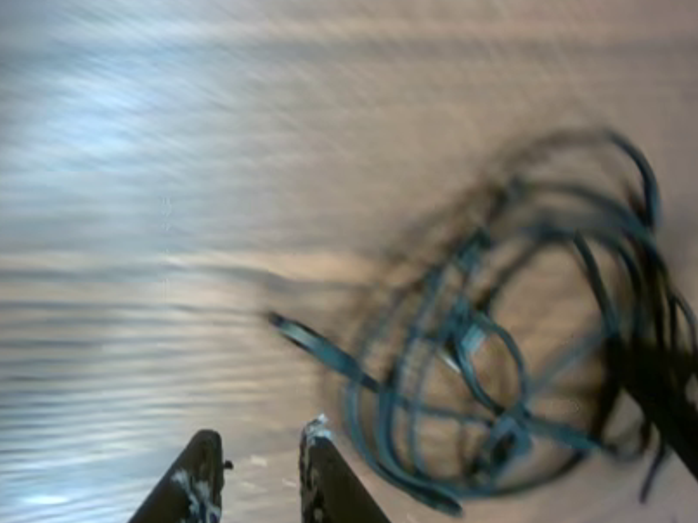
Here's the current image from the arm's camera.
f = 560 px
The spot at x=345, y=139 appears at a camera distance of 21.2 centimeters.
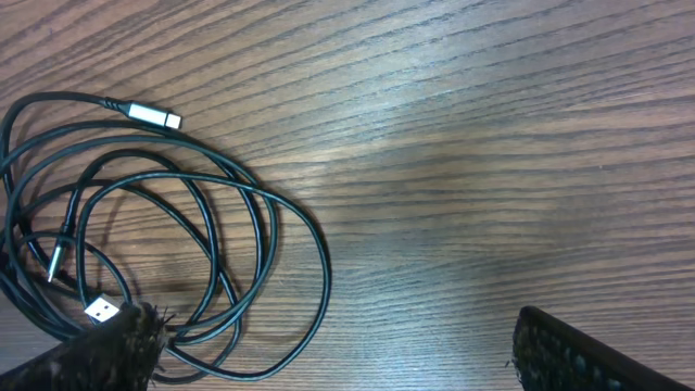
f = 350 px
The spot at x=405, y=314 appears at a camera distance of 20.9 centimeters.
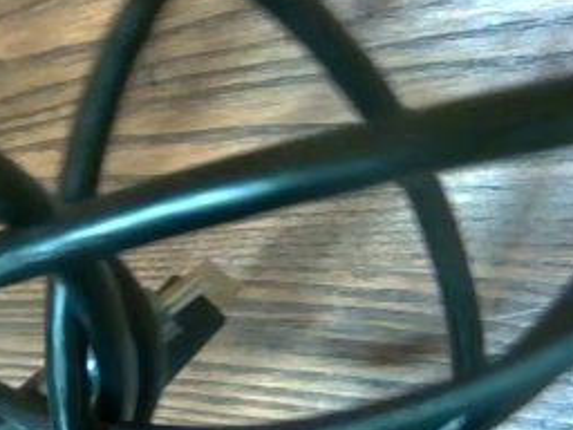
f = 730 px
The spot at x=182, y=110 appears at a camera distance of 16.1 centimeters.
